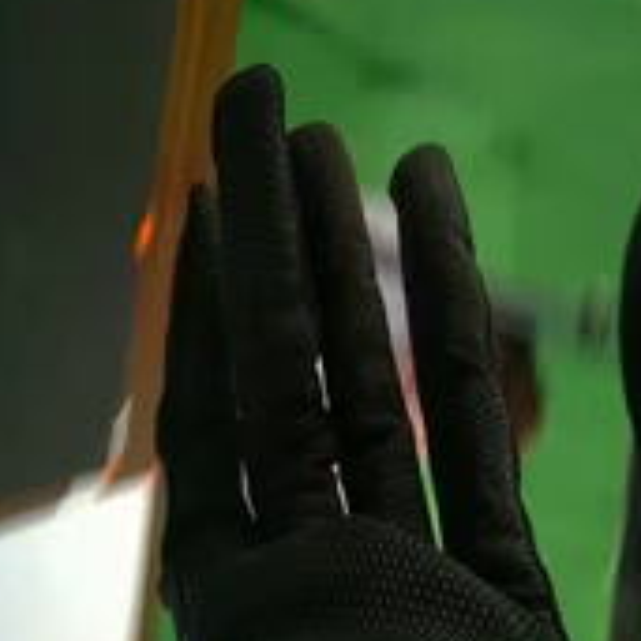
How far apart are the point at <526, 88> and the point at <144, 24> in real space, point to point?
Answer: about 0.687 metres
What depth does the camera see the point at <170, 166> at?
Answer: about 0.332 metres
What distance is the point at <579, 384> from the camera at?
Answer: about 0.818 metres
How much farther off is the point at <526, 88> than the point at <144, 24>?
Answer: about 0.459 metres
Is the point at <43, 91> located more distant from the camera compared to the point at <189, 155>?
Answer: nope
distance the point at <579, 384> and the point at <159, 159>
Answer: about 0.828 metres
